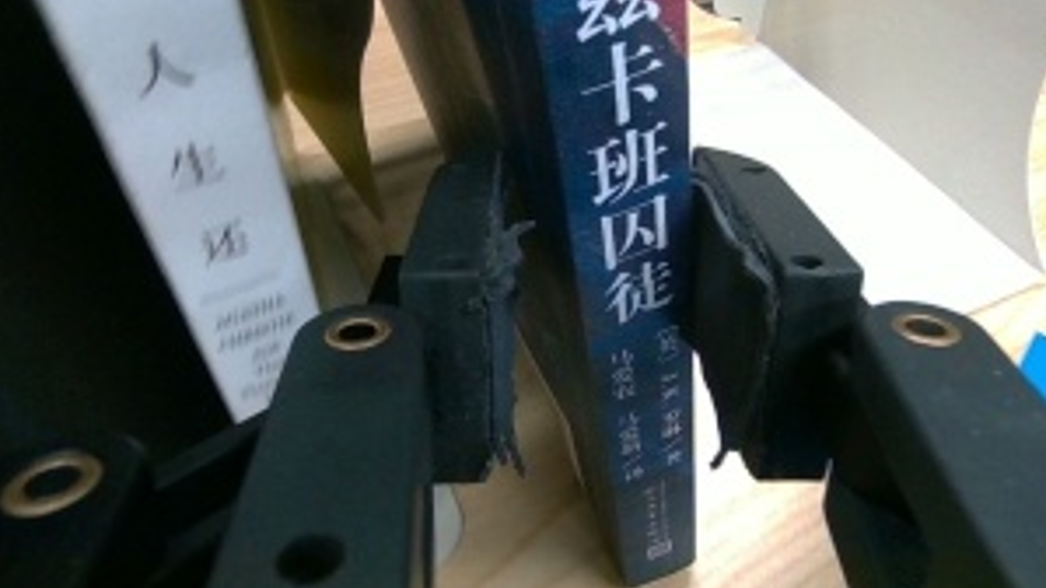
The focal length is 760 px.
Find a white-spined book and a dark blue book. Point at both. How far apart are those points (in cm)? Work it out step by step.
White-spined book: pixel (159, 113), depth ~ 6.4 cm
Dark blue book: pixel (603, 166), depth ~ 7.9 cm
Offset across the image ~ 3.9 cm
Depth offset = 7.9 - 6.4 = 1.5 cm
Total distance = sqrt(offset across the image**2 + depth offset**2) = sqrt(3.9**2 + 1.5**2) = 4.2 cm
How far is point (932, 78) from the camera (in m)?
0.221
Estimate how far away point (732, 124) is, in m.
0.253
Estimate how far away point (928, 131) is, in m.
0.228
